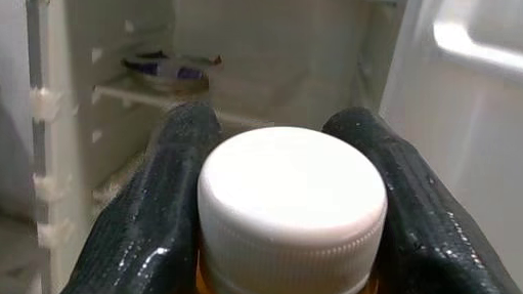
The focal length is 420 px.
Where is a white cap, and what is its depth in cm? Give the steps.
Location: (293, 201)
Edge pixels: (202, 227), (382, 227)
Size in pixels = 382 - 202 = 180 px
Actual size ≈ 2.6 cm
Depth = focal length · actual size / size in pixels = 420 · 2.6 / 180 = 6.1 cm
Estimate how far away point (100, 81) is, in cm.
57.6
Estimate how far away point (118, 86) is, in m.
0.61
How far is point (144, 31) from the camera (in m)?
0.66
